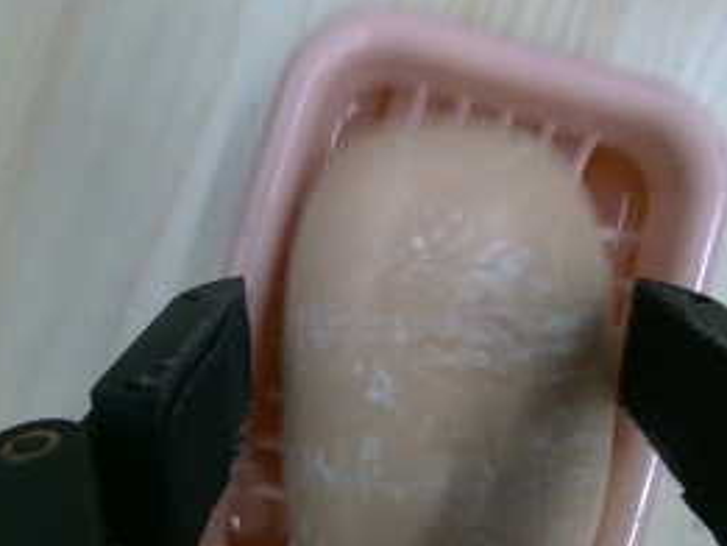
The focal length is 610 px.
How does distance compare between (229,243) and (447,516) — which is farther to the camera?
(229,243)

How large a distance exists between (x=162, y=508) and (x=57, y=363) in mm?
86

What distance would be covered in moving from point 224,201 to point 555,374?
89 millimetres

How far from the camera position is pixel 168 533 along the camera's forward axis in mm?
70

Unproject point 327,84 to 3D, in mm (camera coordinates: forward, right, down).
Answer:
(112, -7, -35)

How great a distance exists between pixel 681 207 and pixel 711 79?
0.171 feet

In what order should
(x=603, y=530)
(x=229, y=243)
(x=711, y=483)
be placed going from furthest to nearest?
(x=229, y=243)
(x=603, y=530)
(x=711, y=483)

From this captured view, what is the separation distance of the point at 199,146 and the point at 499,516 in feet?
0.339

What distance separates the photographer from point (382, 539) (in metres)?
0.081

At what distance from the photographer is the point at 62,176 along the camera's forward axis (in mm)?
141

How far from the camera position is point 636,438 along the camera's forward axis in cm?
9.3

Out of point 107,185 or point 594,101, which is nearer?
point 594,101

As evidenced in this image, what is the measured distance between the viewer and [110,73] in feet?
0.465

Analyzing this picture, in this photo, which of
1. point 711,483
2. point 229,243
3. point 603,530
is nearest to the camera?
point 711,483

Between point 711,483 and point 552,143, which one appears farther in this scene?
point 552,143

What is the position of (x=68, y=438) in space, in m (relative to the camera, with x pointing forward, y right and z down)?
(0.067, -0.033, 0.018)

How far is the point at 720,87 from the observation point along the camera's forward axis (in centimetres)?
14.0

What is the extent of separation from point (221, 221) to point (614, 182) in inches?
3.37

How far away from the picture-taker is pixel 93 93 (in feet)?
0.465

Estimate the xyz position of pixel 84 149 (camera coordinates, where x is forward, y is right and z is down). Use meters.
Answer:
(0.141, -0.064, -0.028)

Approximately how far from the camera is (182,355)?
0.074m

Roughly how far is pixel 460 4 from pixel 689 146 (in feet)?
0.209

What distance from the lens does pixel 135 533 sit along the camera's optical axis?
70mm
